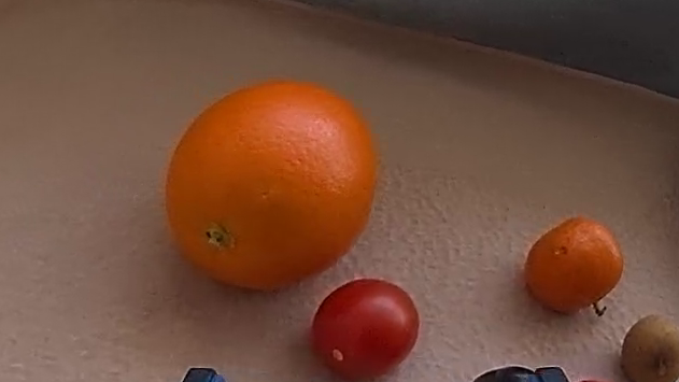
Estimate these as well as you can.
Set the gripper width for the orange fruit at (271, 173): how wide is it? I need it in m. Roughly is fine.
0.06 m
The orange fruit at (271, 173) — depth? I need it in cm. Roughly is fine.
18 cm
